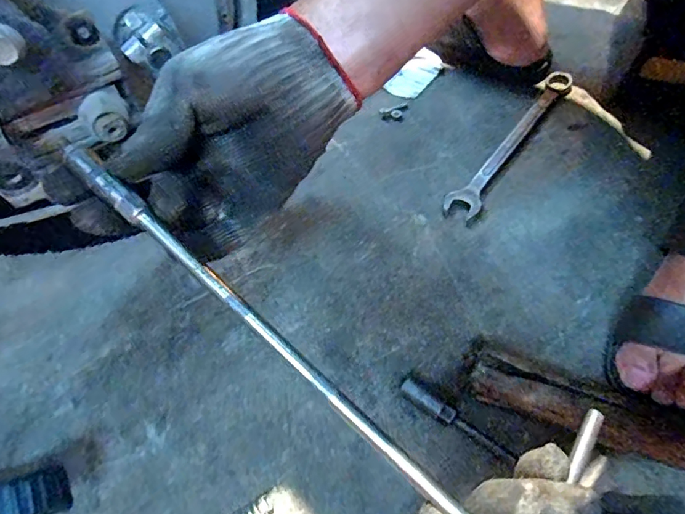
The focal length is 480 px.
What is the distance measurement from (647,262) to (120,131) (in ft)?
1.520

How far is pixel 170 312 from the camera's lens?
49.4 cm

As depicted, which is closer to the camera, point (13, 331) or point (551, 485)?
point (551, 485)

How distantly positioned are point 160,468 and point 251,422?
8.1 cm

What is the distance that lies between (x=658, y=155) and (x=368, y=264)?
350mm

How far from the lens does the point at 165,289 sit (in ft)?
1.659

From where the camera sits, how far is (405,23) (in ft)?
0.854

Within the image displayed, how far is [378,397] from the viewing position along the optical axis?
1.393ft

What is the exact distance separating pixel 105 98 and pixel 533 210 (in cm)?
40.9

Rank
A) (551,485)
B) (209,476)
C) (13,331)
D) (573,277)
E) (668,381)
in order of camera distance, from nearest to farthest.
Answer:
1. (551,485)
2. (668,381)
3. (209,476)
4. (573,277)
5. (13,331)

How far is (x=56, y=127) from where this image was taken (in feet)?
0.894

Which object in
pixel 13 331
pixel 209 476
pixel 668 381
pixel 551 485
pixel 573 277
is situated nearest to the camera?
pixel 551 485

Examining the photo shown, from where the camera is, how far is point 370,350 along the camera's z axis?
0.449 metres

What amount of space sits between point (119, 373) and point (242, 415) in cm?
13.1

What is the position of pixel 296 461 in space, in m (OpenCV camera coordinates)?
(-0.037, 0.169, 0.406)

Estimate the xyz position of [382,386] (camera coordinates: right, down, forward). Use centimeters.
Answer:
(3.7, 11.5, 42.9)

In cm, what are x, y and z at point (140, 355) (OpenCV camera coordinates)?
(-19.3, 9.4, 47.6)

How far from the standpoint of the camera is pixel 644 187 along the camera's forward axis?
1.602ft

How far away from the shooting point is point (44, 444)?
444 mm

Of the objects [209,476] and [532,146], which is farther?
[532,146]

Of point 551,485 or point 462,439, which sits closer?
point 551,485

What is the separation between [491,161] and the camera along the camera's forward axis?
0.532 meters

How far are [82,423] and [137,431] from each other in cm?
5.5
